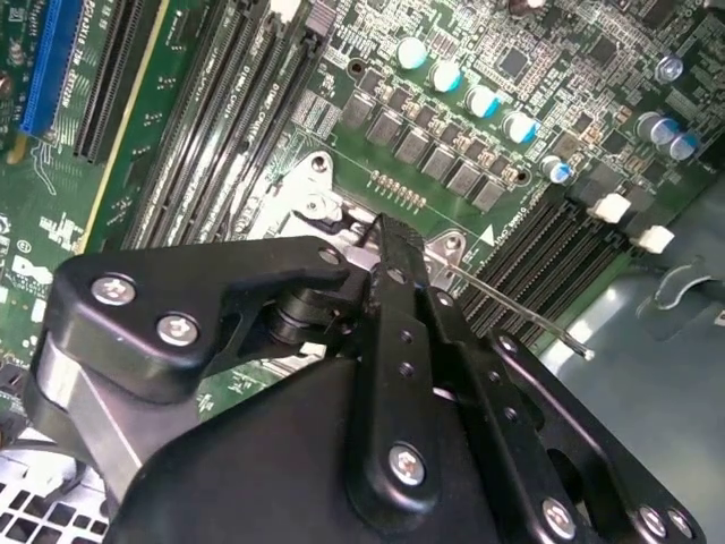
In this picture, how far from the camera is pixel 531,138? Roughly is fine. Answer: approximately 0.14 metres
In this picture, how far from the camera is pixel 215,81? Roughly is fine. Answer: approximately 0.14 metres
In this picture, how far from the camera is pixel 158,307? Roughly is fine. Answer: approximately 0.07 metres
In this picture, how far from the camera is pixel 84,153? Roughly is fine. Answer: approximately 0.15 metres
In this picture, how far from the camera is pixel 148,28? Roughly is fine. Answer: approximately 0.13 metres
